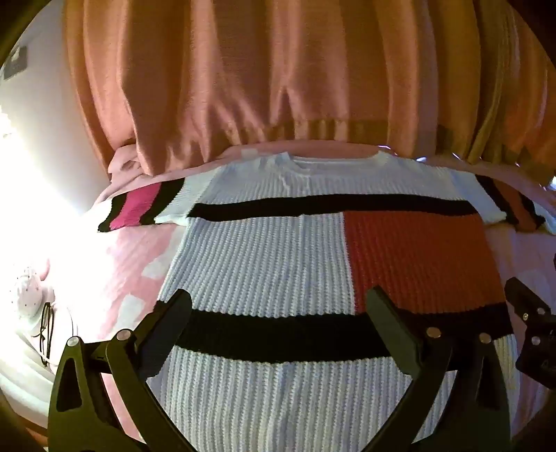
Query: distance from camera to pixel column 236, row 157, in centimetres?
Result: approximately 48.2 centimetres
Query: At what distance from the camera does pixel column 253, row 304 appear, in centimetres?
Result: approximately 19.8 centimetres
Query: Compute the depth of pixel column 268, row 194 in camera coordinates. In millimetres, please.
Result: approximately 336 millimetres
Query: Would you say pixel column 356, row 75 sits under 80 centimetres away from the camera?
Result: yep
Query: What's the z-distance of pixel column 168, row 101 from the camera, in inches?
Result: approximately 14.2 inches
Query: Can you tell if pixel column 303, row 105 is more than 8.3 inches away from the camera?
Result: yep
